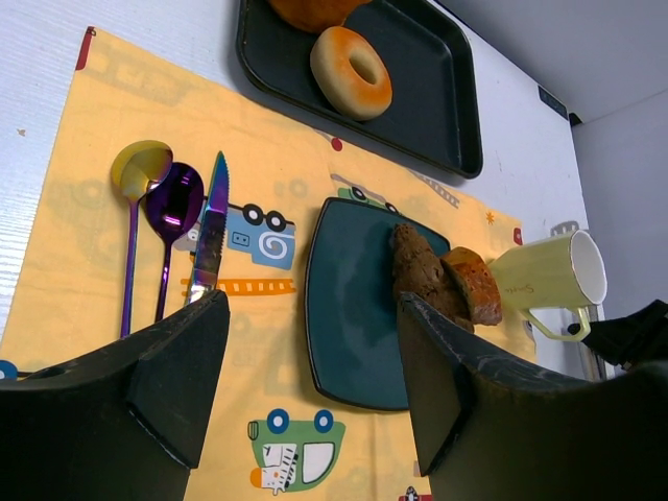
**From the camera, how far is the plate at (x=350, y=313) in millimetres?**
357 millimeters

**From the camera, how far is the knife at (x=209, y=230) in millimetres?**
312 millimeters

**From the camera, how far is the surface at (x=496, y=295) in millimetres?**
333 millimeters

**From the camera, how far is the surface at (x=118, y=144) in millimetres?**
288 millimeters

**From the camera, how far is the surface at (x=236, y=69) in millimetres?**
363 millimeters

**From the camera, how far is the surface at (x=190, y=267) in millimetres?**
299 millimeters

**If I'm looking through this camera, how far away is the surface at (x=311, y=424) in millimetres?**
329 millimeters

